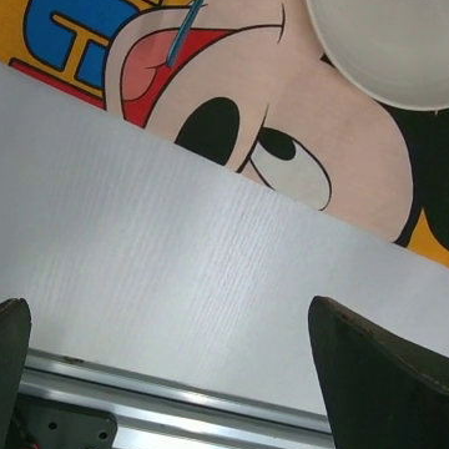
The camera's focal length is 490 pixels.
**Which way — left or right — should the gripper slide to line up with the plate at (425,31)?**
right

**If the plate at (425,31) stays put, which way does the blue utensil at (185,29) go to reach it, right or left?**
right

**would the gripper's fingertips end up beyond the plate at (425,31) after going 60 cm forward? Reply YES or NO.**
YES

